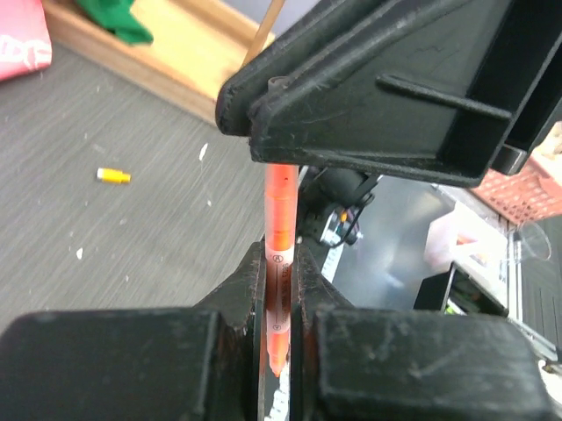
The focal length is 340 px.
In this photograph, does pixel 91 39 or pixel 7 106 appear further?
pixel 91 39

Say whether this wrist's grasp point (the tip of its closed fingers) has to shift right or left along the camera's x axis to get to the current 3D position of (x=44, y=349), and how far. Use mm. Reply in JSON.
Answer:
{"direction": "left", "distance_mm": 20}

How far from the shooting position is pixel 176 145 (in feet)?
1.767

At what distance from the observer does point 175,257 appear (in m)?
0.467

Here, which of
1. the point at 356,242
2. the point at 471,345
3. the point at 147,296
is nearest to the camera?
the point at 471,345

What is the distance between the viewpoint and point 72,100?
0.490 meters

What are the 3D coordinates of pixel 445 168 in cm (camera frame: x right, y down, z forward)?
(5.4, -1.4, 11.3)

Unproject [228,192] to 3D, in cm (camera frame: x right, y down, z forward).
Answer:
(-8.4, -3.1, 54.7)

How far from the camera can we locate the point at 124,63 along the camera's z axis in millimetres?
522

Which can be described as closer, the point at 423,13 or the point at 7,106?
the point at 423,13

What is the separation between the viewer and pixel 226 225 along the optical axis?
1.709 ft

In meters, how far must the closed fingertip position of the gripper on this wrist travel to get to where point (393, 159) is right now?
0.067

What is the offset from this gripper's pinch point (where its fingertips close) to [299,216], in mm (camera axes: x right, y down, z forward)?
(33, -10, 431)

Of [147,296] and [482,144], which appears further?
[147,296]

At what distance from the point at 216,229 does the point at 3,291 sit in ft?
0.845

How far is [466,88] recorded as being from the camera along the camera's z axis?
10.9 centimetres

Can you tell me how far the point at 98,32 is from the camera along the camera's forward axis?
19.48 inches

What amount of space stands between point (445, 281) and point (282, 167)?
0.573 metres

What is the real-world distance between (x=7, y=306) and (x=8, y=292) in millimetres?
15

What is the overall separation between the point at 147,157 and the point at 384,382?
527 millimetres

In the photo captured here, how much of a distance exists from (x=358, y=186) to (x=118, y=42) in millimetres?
412

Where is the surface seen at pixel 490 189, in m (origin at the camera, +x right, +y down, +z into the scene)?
(0.504, -0.056, 0.822)

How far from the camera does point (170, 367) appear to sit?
3.2 cm

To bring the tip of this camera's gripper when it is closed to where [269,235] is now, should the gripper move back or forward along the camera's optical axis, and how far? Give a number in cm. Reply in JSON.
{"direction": "back", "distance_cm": 3.7}

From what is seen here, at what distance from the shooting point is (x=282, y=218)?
0.350 ft

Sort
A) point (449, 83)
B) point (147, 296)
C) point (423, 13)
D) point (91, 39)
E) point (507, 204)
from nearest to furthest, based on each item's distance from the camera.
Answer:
1. point (423, 13)
2. point (449, 83)
3. point (147, 296)
4. point (91, 39)
5. point (507, 204)

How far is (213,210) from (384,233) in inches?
13.26
